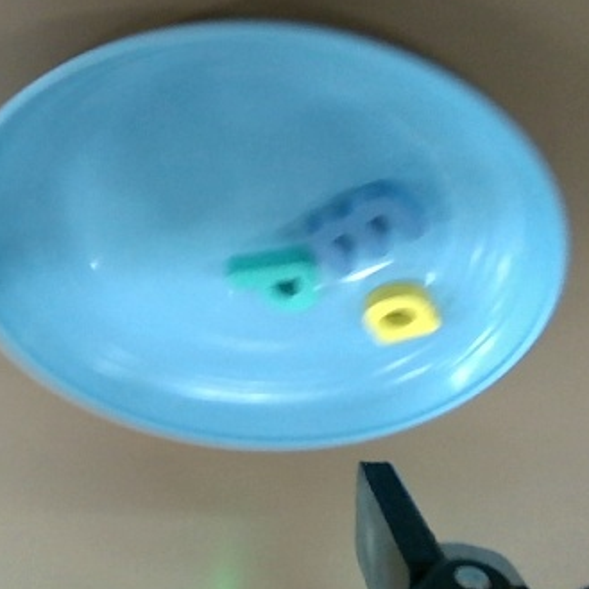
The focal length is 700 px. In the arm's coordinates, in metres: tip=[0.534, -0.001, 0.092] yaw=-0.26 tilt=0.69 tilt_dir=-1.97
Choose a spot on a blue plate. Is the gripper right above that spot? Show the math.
Blue plate: at (183, 149)
Spot straight below the gripper: (197, 200)
Offset right in the picture ~ -0.004 m
Offset up in the picture ~ 0.022 m
Picture right, in the arm's axes = (cos(yaw), sin(yaw)) = (cos(-0.26), sin(-0.26)) = (0.966, -0.257)
Picture up, in the arm's axes = (-sin(yaw), cos(yaw)) = (0.257, 0.966)
Move = offset right * picture right + offset up * picture up = -0.004 * (0.966, -0.257) + 0.022 * (0.257, 0.966) = (0.002, 0.022) m
Target = tip + move = (0.534, -0.001) + (0.002, 0.022) = (0.536, 0.021) m
Distance to move = sqrt(0.002**2 + 0.022**2) = 0.022 m
Lined up (within 0.02 m)? 0.022 >= 0.02, so no
